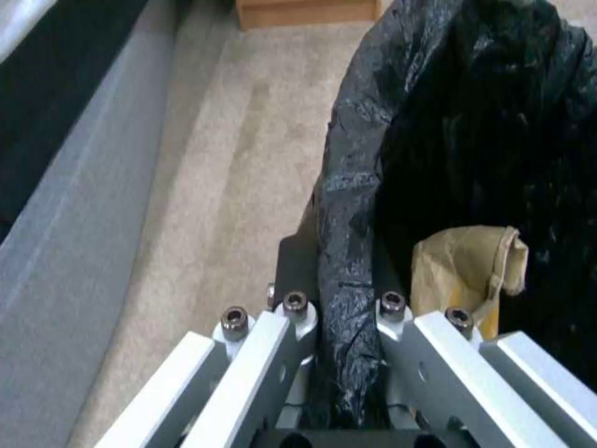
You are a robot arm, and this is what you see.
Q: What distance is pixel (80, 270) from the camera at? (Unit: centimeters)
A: 43 cm
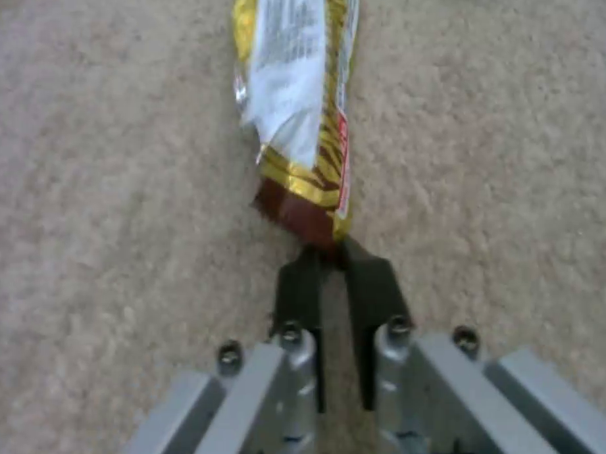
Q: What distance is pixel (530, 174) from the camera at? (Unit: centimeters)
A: 13 cm
